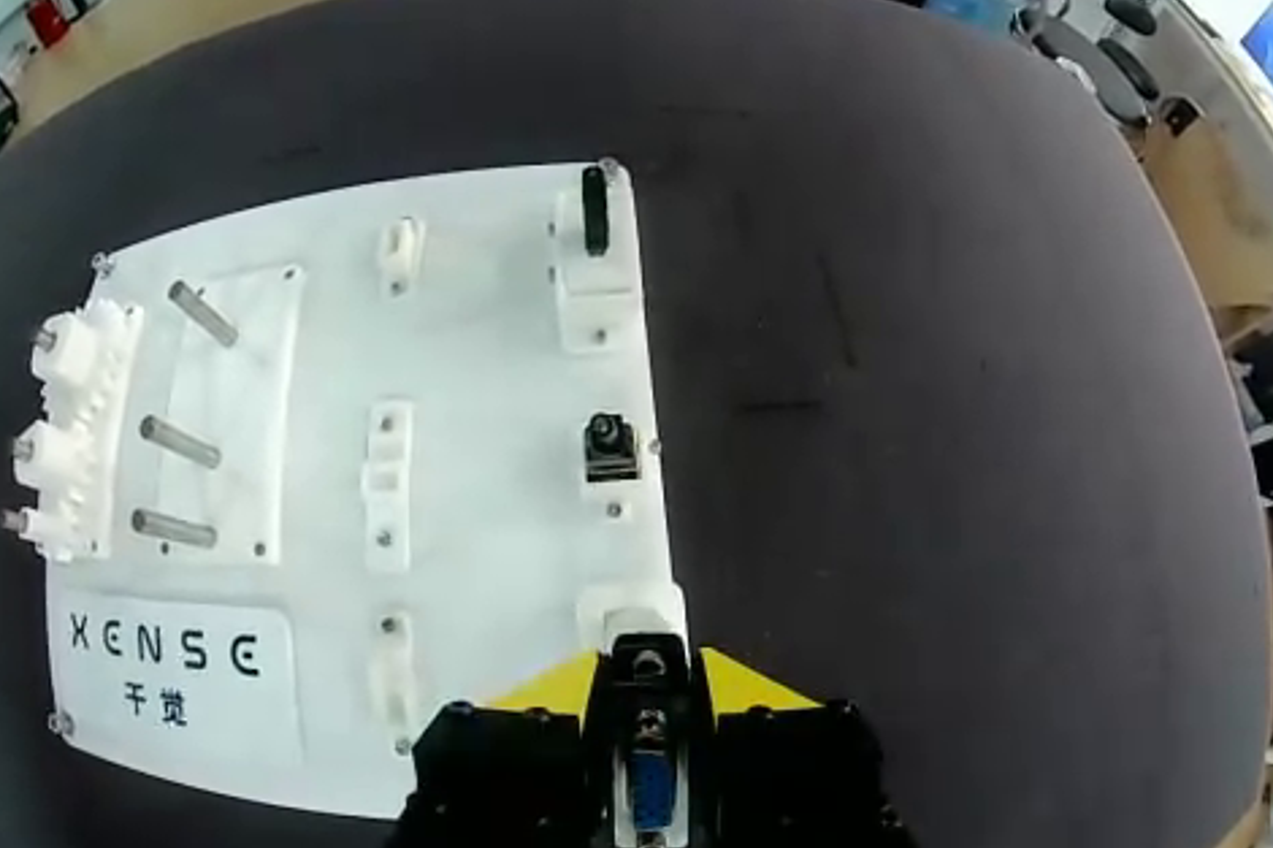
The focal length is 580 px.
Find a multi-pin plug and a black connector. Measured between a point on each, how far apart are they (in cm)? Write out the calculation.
Multi-pin plug: at (645, 762), depth ≈ 9.4 cm
Black connector: at (613, 448), depth ≈ 17.3 cm
Difference across the image ≈ 6.0 cm
Depth difference = 17.3 − 9.4 = 7.9 cm
Distance = √(difference across the image² + depth difference²) = √(6.0² + 7.9²) = 9.9 cm
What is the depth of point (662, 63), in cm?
26.1
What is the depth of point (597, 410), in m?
0.197
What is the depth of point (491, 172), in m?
0.218
